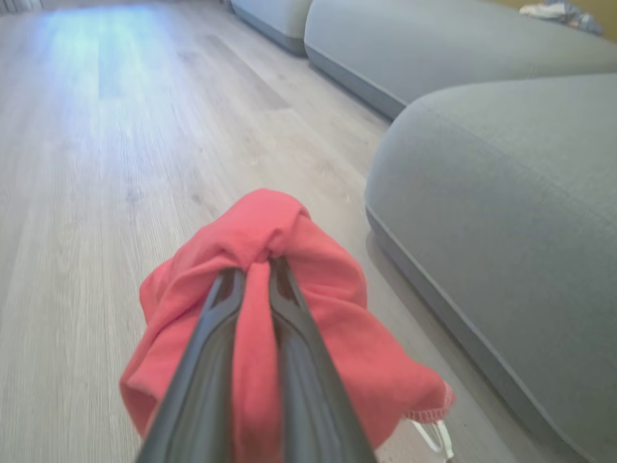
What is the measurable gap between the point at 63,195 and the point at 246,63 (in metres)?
1.208

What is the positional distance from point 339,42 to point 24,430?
1.512 m

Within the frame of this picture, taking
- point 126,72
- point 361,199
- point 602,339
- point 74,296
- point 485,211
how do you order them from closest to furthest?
point 602,339, point 485,211, point 74,296, point 361,199, point 126,72

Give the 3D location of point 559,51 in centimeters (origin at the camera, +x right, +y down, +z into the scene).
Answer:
(60.0, -43.0, 79.0)

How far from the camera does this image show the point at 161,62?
1.517 metres

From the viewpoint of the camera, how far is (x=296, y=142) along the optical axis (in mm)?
1052

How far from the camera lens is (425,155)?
1.624 ft

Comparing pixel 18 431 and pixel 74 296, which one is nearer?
pixel 18 431

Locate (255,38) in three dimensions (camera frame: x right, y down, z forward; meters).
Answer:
(-0.338, -1.245, 1.952)

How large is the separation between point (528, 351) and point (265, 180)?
0.674 meters

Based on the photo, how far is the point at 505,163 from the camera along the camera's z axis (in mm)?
410

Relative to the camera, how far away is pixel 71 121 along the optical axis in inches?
39.71

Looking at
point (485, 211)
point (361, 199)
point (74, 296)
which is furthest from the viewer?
point (361, 199)

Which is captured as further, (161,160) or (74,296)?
(161,160)

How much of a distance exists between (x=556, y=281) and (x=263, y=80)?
1.396 metres

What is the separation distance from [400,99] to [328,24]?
56.7cm

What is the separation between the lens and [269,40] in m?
1.925

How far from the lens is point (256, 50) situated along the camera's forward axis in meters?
1.773

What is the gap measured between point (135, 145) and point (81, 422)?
0.802 m

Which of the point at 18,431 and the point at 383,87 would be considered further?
the point at 383,87

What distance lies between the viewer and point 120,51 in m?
1.604

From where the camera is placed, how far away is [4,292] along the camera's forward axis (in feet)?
1.737

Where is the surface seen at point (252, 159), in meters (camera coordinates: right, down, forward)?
(-0.174, -0.224, 0.955)
